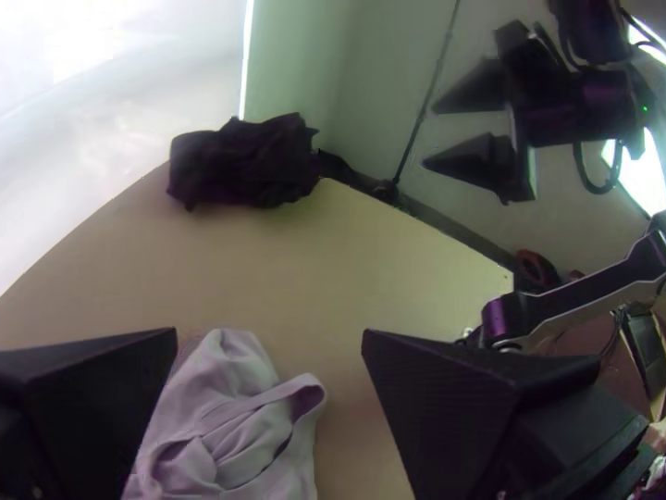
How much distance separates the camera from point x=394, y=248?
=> That's 56.3 centimeters.
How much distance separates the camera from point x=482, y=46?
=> That's 123.8 centimeters.
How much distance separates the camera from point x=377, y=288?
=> That's 49.3 centimeters.
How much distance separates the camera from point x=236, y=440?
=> That's 25.3 centimeters.
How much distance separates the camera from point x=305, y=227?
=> That's 54.2 centimeters.
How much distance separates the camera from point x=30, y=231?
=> That's 39.5 centimeters.
